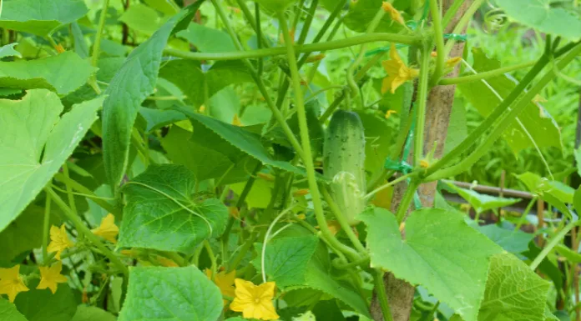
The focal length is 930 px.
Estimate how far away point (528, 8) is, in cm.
69.8
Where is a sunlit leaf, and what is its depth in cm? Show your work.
Pixel: (169, 212)
Opposite edges: (126, 205), (225, 220)
Apparent span = sqrt((225 - 126)^2 + (220 - 205)^2) = 100 px
Actual span ≈ 8.9 cm
Distance from the camera = focal length * actual span / apparent span = 930 * 8.9 / 100 = 82.8 cm
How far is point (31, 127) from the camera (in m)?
0.76
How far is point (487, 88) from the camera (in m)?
1.07
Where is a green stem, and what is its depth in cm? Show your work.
Pixel: (296, 47)
Opposite edges: (166, 52), (421, 37)
Apparent span = sqrt((421 - 166)^2 + (52 - 37)^2) = 255 px
Actual span ≈ 22.4 cm
Distance from the camera = focal length * actual span / apparent span = 930 * 22.4 / 255 = 81.7 cm
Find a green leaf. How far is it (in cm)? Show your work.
Pixel: (239, 140)
Opposite edges: (180, 109), (304, 175)
Apparent span = sqrt((304 - 180)^2 + (175 - 109)^2) = 140 px
Actual span ≈ 12.6 cm
Distance from the camera = focal length * actual span / apparent span = 930 * 12.6 / 140 = 83.7 cm
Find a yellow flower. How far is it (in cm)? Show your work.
Pixel: (396, 72)
Opposite edges: (393, 92), (395, 46)
Apparent span = sqrt((395 - 393)^2 + (92 - 46)^2) = 46 px
Actual span ≈ 4.3 cm
Distance from the camera = focal length * actual span / apparent span = 930 * 4.3 / 46 = 86.9 cm
